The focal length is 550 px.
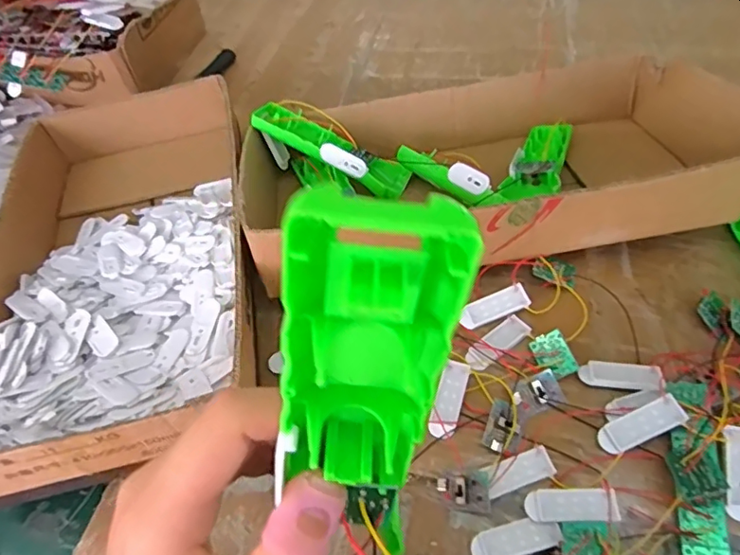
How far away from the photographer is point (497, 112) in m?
0.589

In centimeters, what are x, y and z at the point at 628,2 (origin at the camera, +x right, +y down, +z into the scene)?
(39.6, -42.1, 83.3)

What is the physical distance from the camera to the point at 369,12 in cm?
88.7

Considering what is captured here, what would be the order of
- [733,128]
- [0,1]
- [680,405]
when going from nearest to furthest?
[680,405]
[733,128]
[0,1]

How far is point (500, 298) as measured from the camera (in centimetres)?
45.2

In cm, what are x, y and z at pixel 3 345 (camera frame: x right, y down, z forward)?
(-28.8, 5.3, 43.3)

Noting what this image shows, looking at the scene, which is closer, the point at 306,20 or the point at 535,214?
the point at 535,214

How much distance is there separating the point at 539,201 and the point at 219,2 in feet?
2.842

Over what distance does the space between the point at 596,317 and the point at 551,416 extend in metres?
0.096

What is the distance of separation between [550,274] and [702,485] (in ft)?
0.617

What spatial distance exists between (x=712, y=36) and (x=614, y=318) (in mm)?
554

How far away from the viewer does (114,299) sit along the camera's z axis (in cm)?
48.9

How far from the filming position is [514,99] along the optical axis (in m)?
0.582

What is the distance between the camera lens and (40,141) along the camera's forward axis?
0.618 m

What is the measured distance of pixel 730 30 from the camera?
759 mm

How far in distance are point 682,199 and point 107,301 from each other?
1.602 feet

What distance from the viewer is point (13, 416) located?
403 millimetres

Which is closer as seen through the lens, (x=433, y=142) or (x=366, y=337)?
(x=366, y=337)

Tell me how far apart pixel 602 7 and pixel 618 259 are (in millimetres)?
546

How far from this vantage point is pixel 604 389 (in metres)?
0.399

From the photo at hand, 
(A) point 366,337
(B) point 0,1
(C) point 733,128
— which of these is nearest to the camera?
(A) point 366,337

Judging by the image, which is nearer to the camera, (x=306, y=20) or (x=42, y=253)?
(x=42, y=253)

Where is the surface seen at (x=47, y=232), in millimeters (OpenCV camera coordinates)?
(-334, -47, 572)
